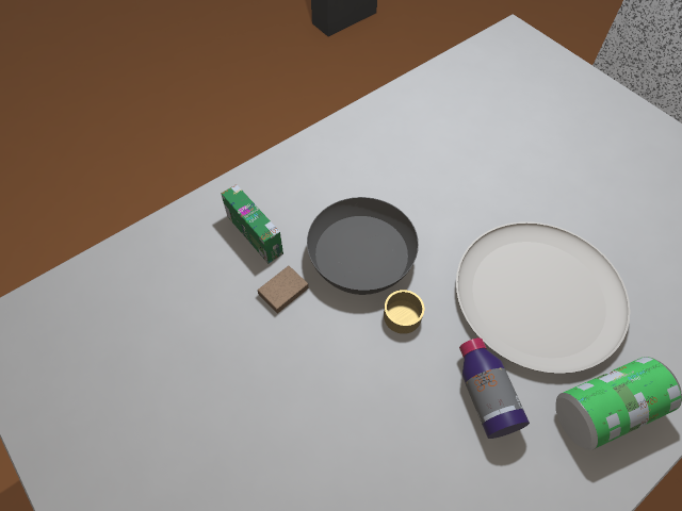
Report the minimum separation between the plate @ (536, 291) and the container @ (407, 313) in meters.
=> 0.048 metres
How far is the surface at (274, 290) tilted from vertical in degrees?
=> 90 degrees
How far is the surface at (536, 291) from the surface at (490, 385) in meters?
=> 0.180 metres
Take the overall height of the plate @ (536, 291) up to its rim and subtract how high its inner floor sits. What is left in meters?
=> 0.014 metres
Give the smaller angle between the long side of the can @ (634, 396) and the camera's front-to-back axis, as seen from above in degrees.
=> 67 degrees
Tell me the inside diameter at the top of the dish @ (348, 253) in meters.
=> 0.147 metres
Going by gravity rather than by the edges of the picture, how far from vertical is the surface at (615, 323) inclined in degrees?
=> 66 degrees
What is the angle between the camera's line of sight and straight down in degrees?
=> 32 degrees
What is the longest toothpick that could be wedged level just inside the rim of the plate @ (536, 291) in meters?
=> 0.219 metres
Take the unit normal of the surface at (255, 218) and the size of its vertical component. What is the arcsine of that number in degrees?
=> 90 degrees
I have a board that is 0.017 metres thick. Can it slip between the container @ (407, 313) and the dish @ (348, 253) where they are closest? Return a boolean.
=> false
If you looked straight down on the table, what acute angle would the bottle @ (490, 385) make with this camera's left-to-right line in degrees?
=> 74 degrees
